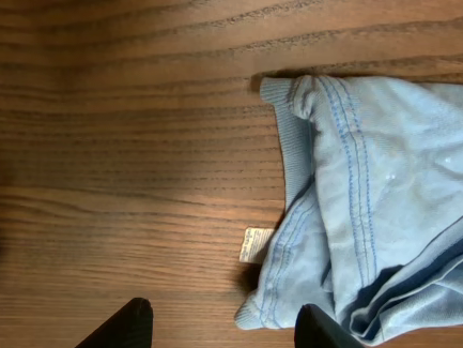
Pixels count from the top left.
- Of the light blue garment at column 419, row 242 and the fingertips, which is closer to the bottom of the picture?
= the fingertips
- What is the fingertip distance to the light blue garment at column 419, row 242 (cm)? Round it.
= 17
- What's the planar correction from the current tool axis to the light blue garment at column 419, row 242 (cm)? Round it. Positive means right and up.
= 12, -5
